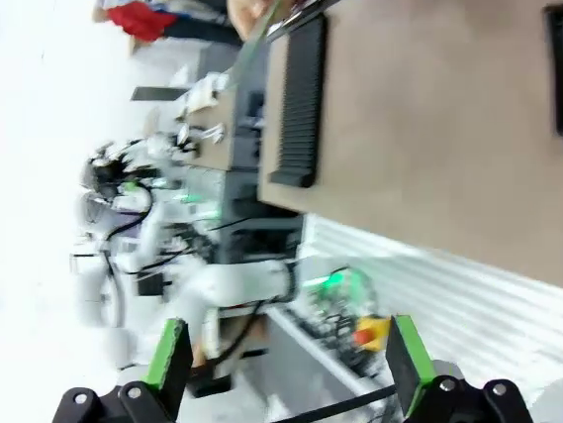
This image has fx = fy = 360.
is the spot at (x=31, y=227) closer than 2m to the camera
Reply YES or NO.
NO.
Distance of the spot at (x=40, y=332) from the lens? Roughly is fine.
3.6m.
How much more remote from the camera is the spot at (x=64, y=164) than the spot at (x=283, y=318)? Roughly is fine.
2.9m.
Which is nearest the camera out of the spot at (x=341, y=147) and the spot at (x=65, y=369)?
The spot at (x=341, y=147).
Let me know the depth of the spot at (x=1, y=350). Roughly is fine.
2.9m.
